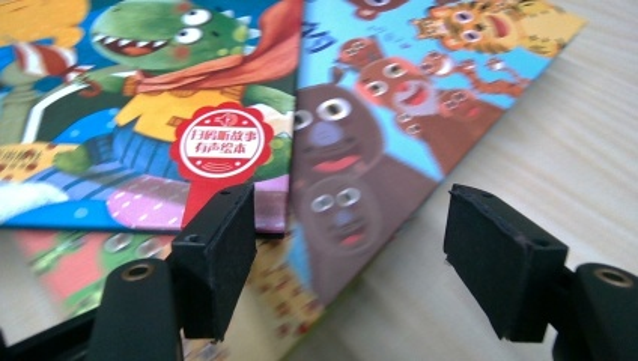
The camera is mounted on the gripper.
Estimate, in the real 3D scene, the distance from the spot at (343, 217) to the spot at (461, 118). 6.8 centimeters
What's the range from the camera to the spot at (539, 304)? 6.0 centimeters
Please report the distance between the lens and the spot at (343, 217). 11.5 centimeters
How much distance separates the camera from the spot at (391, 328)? 12.7 centimeters
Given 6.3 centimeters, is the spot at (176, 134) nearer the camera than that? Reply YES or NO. NO
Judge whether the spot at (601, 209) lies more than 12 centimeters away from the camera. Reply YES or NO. YES
